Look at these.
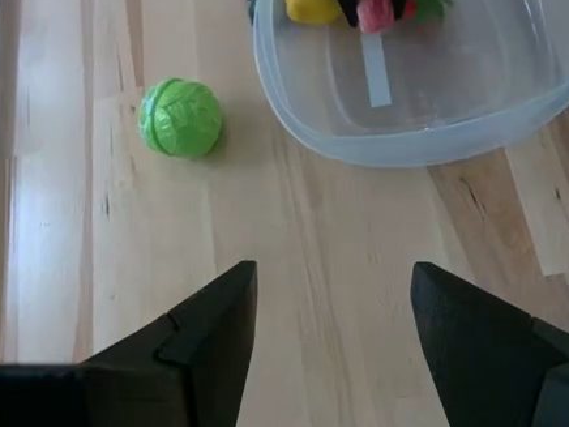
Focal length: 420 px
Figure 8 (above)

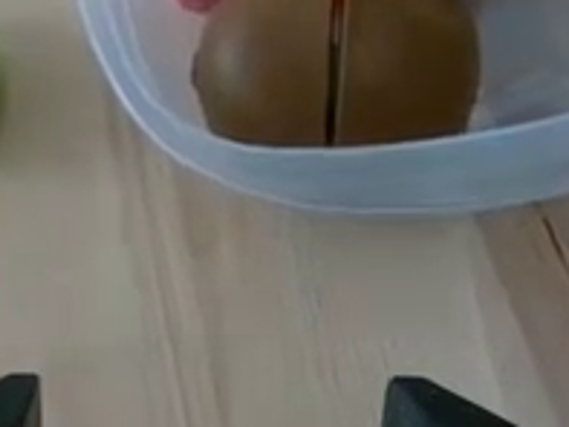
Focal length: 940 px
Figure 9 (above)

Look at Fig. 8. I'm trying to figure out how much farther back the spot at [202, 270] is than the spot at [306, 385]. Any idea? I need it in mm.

About 36 mm.

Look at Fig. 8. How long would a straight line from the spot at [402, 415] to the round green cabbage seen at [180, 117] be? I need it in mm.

About 203 mm.

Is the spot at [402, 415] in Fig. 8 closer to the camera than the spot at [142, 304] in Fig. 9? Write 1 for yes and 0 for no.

1

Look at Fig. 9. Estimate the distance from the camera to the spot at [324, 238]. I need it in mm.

About 250 mm.

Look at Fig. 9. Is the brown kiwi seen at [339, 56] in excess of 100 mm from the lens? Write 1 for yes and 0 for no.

1

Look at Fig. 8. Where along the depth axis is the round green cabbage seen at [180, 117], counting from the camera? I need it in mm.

About 253 mm.

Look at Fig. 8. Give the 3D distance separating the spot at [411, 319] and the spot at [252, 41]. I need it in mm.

About 211 mm.

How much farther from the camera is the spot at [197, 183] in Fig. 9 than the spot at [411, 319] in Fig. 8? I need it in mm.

44 mm.

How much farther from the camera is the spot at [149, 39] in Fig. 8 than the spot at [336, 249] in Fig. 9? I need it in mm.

76 mm.

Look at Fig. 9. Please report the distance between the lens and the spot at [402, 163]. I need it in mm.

About 211 mm.

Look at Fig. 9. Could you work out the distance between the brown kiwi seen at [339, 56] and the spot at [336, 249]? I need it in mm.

About 58 mm.

